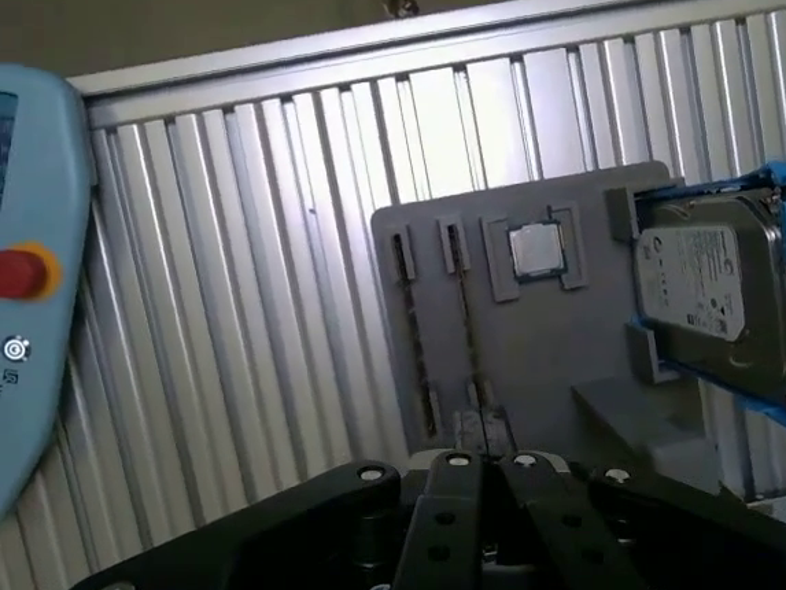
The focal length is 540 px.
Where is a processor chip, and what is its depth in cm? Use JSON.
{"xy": [535, 249], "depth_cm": 35.7}
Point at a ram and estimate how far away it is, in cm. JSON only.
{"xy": [467, 329], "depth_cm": 36.9}
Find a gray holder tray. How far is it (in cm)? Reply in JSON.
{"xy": [576, 365], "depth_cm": 37.6}
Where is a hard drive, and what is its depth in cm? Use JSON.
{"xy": [720, 288], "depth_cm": 27.0}
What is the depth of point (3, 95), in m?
0.33
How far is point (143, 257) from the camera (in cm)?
36.9
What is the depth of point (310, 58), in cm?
36.2
